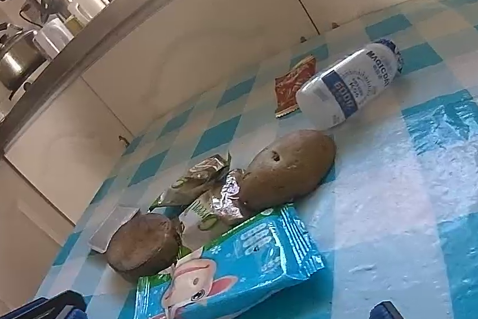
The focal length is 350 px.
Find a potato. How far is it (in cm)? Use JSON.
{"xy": [293, 164], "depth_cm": 22.2}
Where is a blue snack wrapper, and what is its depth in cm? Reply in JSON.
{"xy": [268, 253], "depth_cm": 18.7}
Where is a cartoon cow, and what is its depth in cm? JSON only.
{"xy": [193, 281], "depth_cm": 20.6}
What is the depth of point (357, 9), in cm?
40.2
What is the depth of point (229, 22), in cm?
46.2
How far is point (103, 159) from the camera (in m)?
0.727
